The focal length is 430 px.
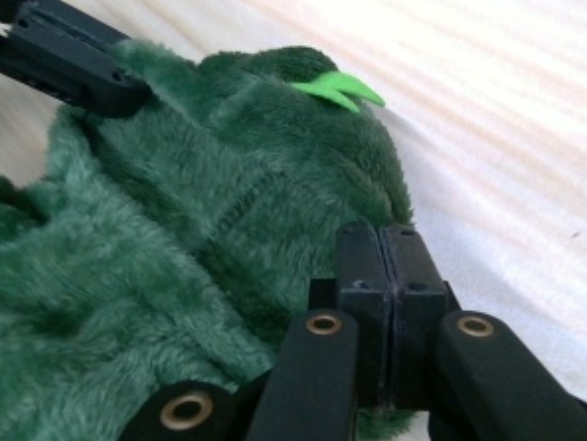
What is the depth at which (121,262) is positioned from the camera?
3.97 inches

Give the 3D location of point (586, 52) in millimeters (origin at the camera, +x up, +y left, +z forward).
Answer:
(68, -117, 162)

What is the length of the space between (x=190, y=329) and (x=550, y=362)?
0.337 feet

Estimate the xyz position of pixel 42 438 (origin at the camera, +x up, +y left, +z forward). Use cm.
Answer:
(-4.0, 4.6, 8.3)

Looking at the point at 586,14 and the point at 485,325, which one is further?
the point at 586,14

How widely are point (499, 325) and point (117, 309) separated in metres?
0.08

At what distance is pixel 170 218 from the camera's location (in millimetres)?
116

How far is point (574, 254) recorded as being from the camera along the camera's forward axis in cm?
13.1

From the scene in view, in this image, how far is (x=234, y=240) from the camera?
0.361ft

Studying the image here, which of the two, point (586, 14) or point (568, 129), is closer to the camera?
point (568, 129)

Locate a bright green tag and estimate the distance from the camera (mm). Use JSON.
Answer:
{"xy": [338, 88], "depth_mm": 118}

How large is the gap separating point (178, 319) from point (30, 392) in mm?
30

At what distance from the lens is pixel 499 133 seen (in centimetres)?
15.4

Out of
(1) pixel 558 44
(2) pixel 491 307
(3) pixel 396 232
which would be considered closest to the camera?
(3) pixel 396 232

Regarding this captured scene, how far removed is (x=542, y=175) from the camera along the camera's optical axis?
144 mm

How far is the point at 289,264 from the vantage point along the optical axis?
0.11 m

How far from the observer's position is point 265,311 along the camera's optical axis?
0.10m

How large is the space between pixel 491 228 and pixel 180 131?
0.339 feet
